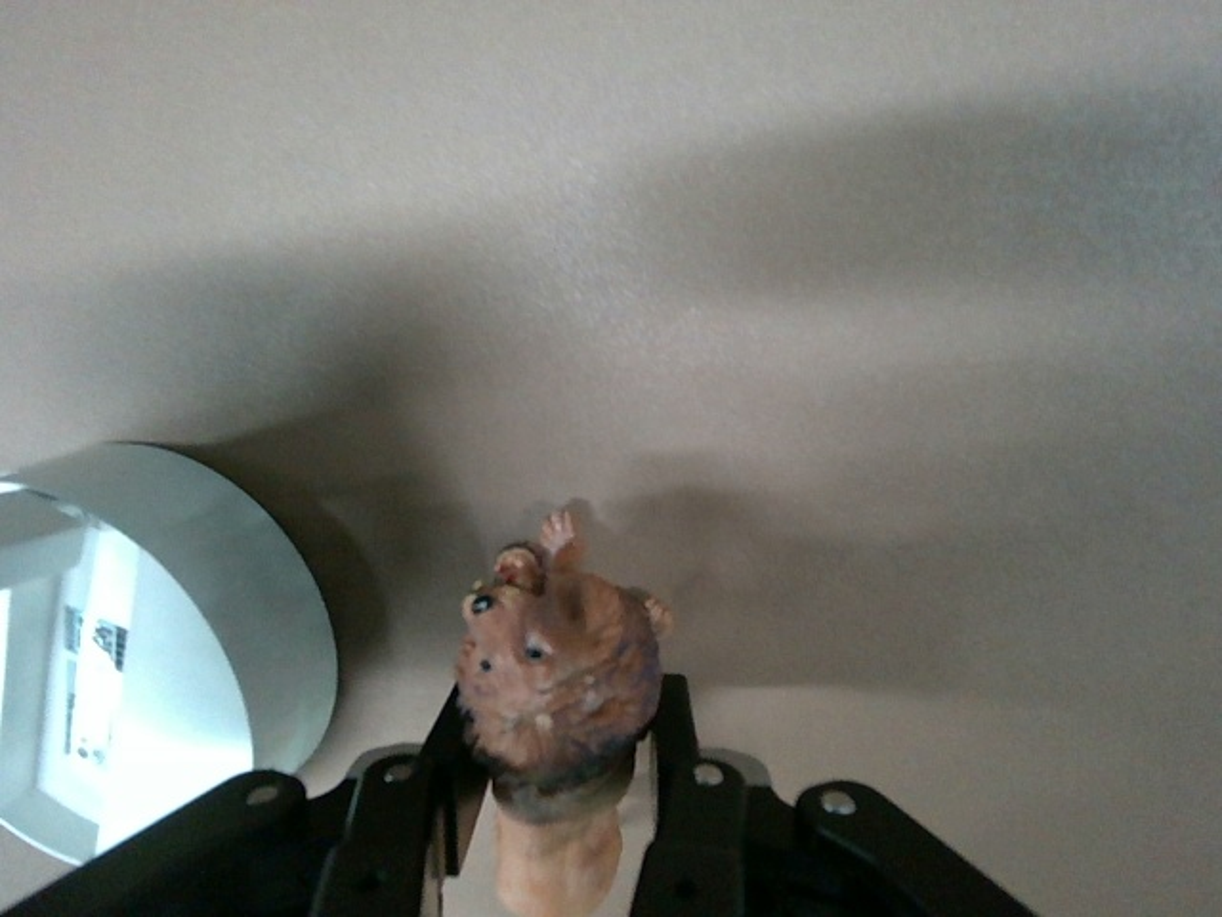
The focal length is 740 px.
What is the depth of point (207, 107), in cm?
17.5
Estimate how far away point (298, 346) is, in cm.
18.6
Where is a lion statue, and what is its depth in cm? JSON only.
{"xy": [558, 692], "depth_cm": 11.5}
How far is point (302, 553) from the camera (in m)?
0.20
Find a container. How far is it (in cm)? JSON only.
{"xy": [170, 631], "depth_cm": 17.5}
